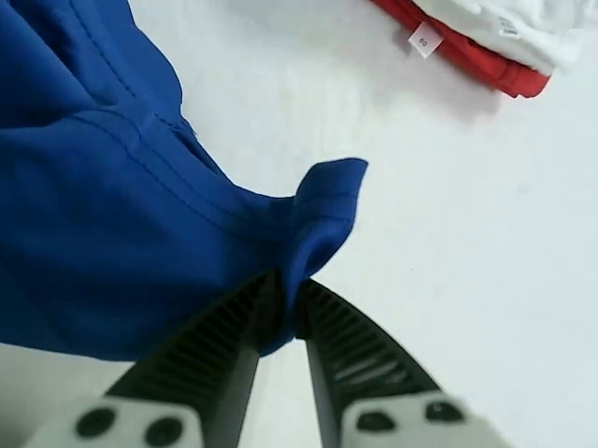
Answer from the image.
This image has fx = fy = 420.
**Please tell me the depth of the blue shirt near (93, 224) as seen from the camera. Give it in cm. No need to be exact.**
14 cm or so.

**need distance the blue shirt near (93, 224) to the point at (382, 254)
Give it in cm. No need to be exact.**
The distance is about 14 cm.

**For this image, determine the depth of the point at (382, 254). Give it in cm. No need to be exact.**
It's roughly 22 cm from the lens.

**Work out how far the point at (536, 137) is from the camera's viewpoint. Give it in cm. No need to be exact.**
26 cm.

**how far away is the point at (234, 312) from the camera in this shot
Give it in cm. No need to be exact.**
11 cm from the camera.

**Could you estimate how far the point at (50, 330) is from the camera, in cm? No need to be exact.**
It's about 15 cm away.

